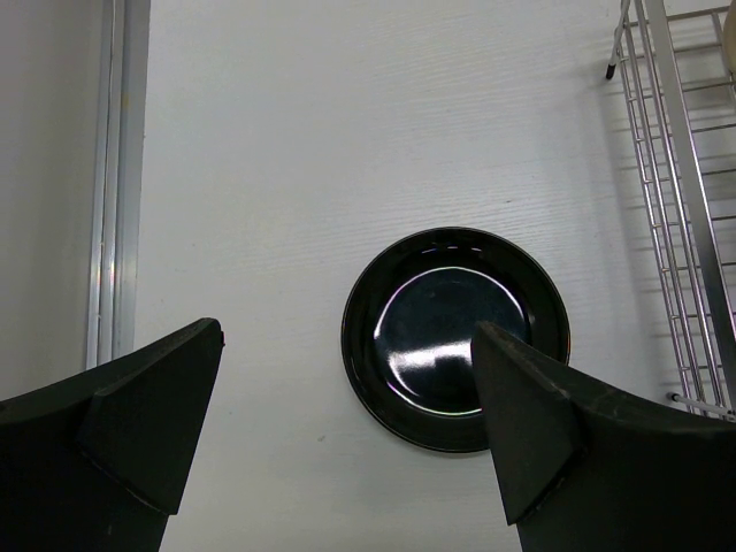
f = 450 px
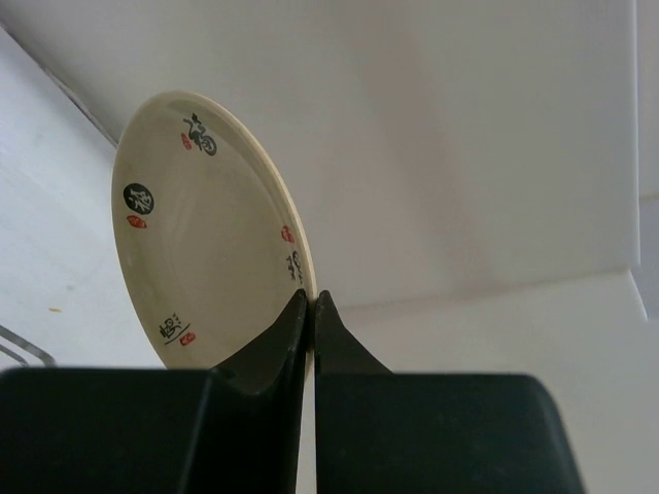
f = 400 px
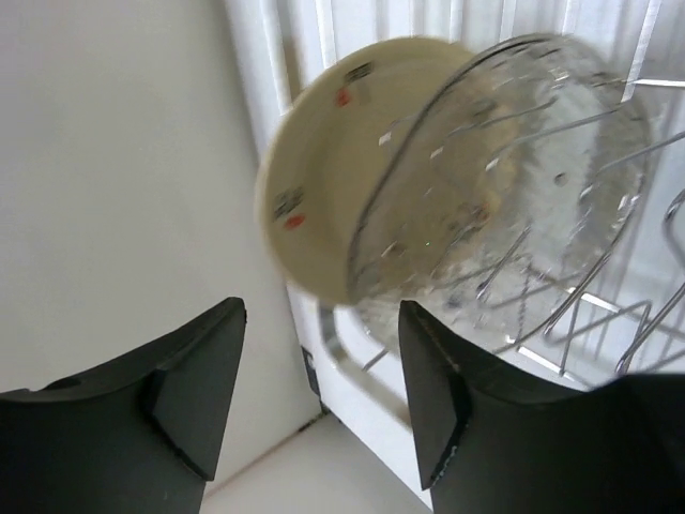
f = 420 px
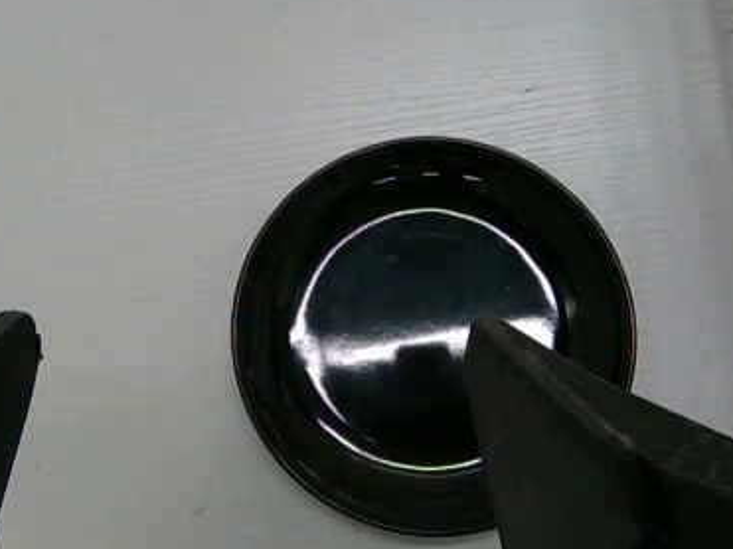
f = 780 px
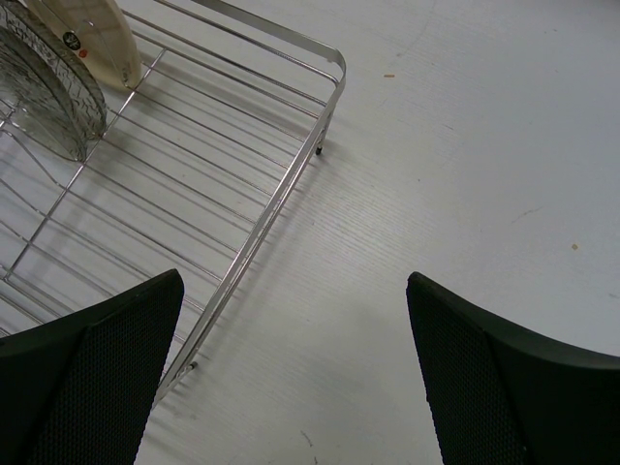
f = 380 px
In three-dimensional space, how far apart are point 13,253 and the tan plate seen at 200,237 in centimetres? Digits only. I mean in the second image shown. 30.3
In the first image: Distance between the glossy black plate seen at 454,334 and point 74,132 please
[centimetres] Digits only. 41.7
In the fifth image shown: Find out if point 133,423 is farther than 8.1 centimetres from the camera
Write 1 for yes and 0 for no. 1
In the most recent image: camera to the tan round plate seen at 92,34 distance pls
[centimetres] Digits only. 36.0
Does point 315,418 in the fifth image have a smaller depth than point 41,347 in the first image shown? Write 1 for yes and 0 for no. 1
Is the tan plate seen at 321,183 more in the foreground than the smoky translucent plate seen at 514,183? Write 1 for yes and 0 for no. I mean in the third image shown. 1
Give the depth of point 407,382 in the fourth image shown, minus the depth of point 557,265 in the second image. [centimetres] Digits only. -23.0
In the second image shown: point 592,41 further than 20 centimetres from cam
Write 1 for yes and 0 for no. 1
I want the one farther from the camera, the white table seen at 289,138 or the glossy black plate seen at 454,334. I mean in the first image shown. white table
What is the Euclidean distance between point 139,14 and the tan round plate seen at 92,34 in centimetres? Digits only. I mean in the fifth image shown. 10.2
